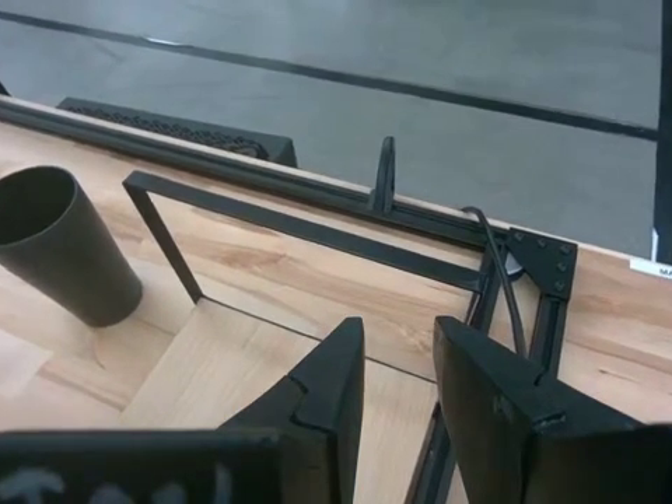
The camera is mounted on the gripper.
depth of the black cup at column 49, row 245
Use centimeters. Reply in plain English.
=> Roughly 31.4 cm.
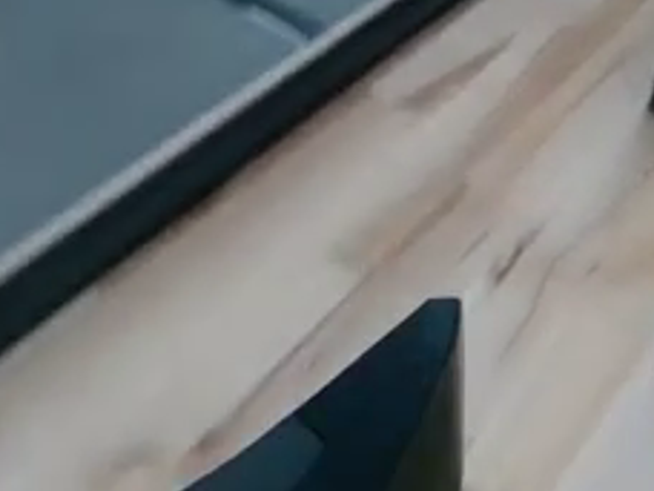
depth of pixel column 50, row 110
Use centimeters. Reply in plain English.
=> Roughly 179.3 cm.
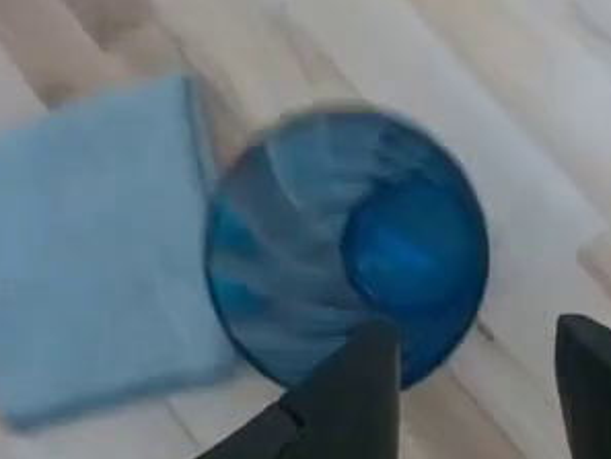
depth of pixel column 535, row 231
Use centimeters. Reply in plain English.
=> Roughly 28.9 cm.
